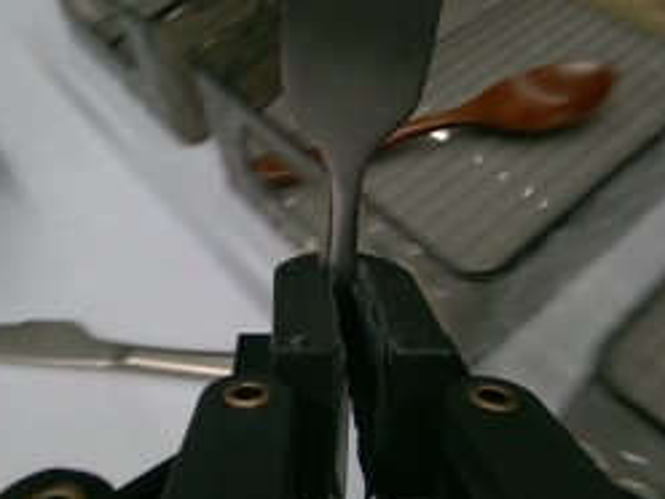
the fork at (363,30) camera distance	8 cm
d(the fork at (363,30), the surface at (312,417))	5 cm
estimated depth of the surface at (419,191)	28 cm
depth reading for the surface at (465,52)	34 cm
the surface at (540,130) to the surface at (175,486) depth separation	24 cm
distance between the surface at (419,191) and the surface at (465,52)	11 cm
